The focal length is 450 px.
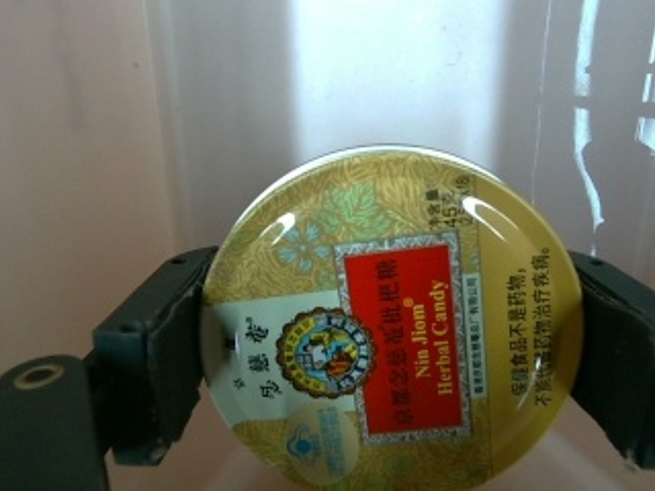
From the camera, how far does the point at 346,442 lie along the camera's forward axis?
0.072 metres

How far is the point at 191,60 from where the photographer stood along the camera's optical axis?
0.397 ft

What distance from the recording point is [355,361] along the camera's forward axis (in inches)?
2.72

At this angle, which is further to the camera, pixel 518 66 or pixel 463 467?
pixel 518 66

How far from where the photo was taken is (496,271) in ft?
0.217

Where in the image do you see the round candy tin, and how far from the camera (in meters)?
[391, 316], 0.067 meters

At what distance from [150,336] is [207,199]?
7.4cm

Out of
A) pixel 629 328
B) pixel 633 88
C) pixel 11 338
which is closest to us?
pixel 629 328

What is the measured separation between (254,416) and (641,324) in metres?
0.059

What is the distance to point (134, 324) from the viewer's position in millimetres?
64

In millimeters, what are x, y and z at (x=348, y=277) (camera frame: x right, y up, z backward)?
(3, -5, -67)

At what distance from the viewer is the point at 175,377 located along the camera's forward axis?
0.223 feet

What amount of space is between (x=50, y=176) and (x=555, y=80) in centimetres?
14.7

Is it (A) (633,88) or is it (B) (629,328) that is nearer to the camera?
(B) (629,328)

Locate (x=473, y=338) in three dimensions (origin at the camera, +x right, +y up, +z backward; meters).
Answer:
(0.023, -0.014, -0.068)

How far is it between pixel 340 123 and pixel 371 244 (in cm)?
6.7

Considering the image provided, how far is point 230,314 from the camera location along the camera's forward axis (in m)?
0.070

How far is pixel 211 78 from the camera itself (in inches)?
4.80
